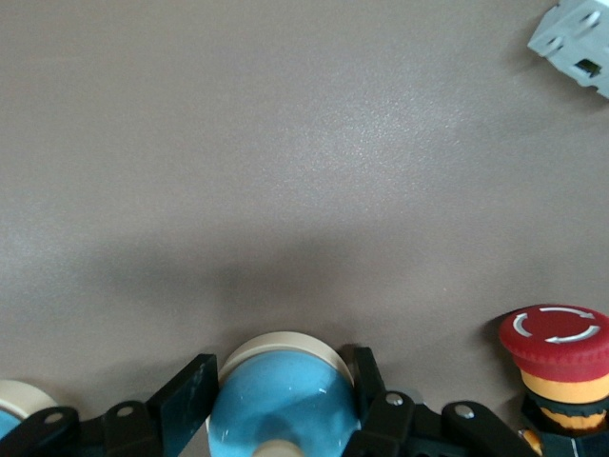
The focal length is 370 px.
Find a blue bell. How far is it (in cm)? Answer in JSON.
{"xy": [282, 405], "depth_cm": 11.7}
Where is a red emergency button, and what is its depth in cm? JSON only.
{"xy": [554, 347], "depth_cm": 12.5}
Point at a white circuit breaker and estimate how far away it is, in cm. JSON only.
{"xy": [575, 43], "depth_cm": 13.2}
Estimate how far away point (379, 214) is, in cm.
15.3
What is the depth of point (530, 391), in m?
0.140
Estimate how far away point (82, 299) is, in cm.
15.7
